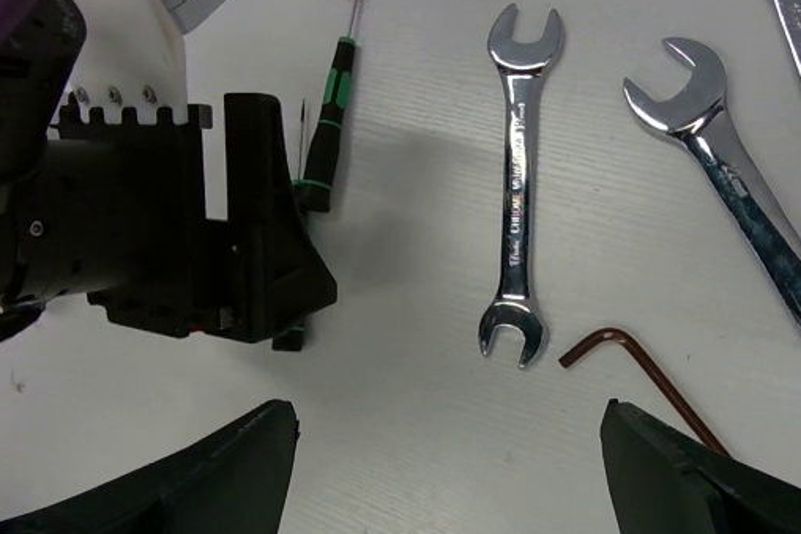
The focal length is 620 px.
The silver wrench at 522,63: which way does the stored screwdriver at 322,156 have to move to get there, right or left?
Answer: right
The stored screwdriver at 322,156 remains still. In the picture, must the silver wrench at 522,63 travel down or up to get to it?
Answer: down
